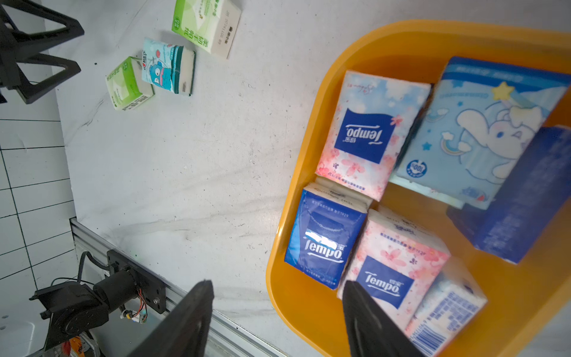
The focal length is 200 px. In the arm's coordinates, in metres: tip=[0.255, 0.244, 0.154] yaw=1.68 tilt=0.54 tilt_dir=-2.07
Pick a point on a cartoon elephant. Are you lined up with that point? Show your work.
Cartoon elephant: pixel (482, 132)
Where the gripper would land: (322, 229)
Gap right in the picture ≈ 0.089 m
Gap up in the picture ≈ 0.072 m
Picture right, in the arm's axes = (cos(yaw), sin(yaw)) = (cos(1.68), sin(1.68)) = (-0.109, 0.994)
Picture up, in the arm's axes = (-sin(yaw), cos(yaw)) = (-0.994, -0.109)
Move = gap right × picture right + gap up × picture up = 0.089 × (-0.109, 0.994) + 0.072 × (-0.994, -0.109) = (-0.081, 0.081) m
New position = tip + move = (0.255, 0.244) + (-0.081, 0.081) = (0.174, 0.325) m
Distance to move = √((-0.081)² + 0.081²) = 0.115 m
Lined up (within 0.02 m)? 0.115 ≥ 0.02, so no
